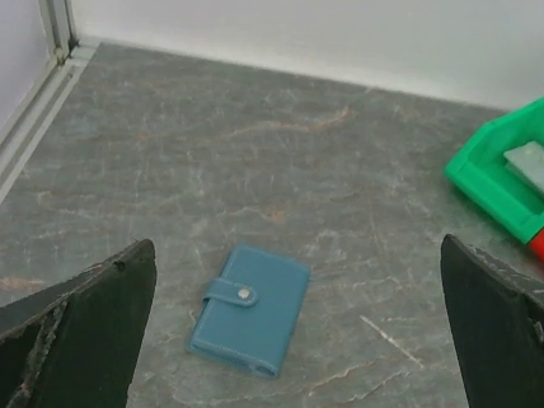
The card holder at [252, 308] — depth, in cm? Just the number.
42.0

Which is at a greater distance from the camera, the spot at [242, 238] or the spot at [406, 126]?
spot at [406, 126]

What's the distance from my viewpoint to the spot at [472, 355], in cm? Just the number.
12.1

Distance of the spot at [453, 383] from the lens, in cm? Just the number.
41.6

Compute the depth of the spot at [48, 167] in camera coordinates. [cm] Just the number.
52.3

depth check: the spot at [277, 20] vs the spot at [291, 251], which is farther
spot at [277, 20]

